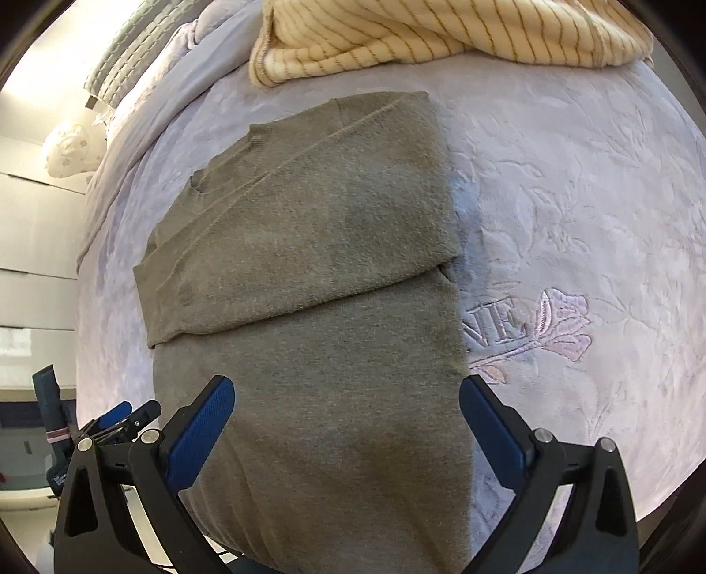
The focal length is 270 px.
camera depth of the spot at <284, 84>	0.26 m
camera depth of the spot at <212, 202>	0.28 m
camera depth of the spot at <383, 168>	0.18 m
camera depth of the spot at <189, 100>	0.38 m
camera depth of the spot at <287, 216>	0.22 m
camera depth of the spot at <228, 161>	0.28 m
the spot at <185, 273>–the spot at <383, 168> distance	0.24 m
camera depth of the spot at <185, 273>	0.28 m
